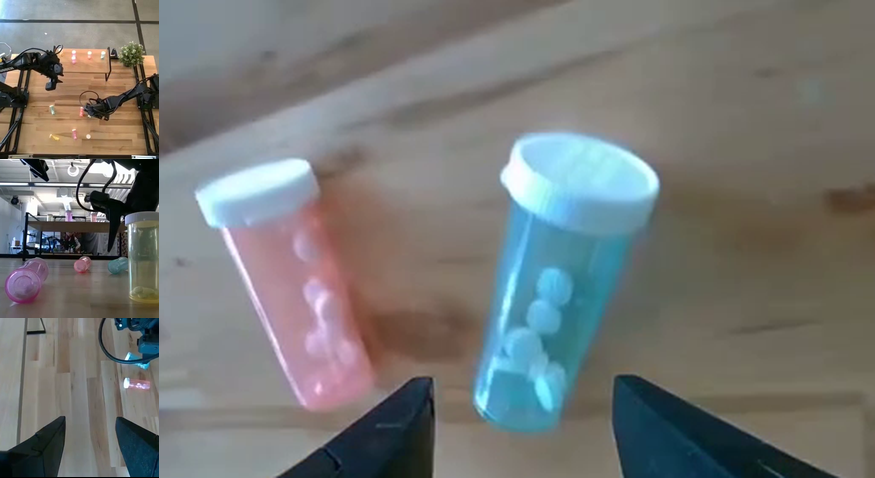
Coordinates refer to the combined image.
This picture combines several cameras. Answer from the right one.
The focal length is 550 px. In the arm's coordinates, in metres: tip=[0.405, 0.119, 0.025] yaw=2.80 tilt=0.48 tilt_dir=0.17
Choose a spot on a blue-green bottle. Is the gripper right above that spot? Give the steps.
Blue-green bottle: pixel (553, 288)
Spot straight below the gripper: (551, 364)
Error right in the image ≈ 0.000 m
Error up in the image ≈ 0.019 m
Image right, in the arm's axes = (cos(yaw), sin(yaw)) = (cos(2.80), sin(2.80)) = (-0.942, 0.335)
Image up, in the arm's axes = (-sin(yaw), cos(yaw)) = (-0.335, -0.942)
Move = error right × image right + error up × image up = 0.000 × (-0.942, 0.335) + 0.019 × (-0.335, -0.942) = (-0.006, -0.018) m
New position = tip + move = (0.405, 0.119) + (-0.006, -0.018) = (0.399, 0.101) m
Length of the move = √((-0.006)² + (-0.018)²) = 0.019 m
Lined up (within 0.02 m)? 0.019 < 0.02, so yes
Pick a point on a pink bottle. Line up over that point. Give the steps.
Pink bottle: pixel (288, 281)
Spot straight below the gripper: (551, 364)
Error right in the image ≈ -0.071 m
Error up in the image ≈ 0.001 m
Image right, in the arm's axes = (cos(yaw), sin(yaw)) = (cos(2.80), sin(2.80)) = (-0.942, 0.335)
Image up, in the arm's axes = (-sin(yaw), cos(yaw)) = (-0.335, -0.942)
Move = error right × image right + error up × image up = -0.071 × (-0.942, 0.335) + 0.001 × (-0.335, -0.942) = (0.067, -0.025) m
New position = tip + move = (0.405, 0.119) + (0.067, -0.025) = (0.472, 0.094) m
Length of the move = √(0.067² + (-0.025)²) = 0.072 m
Lined up already (within 0.02 m)? 0.072 ≥ 0.02, so no
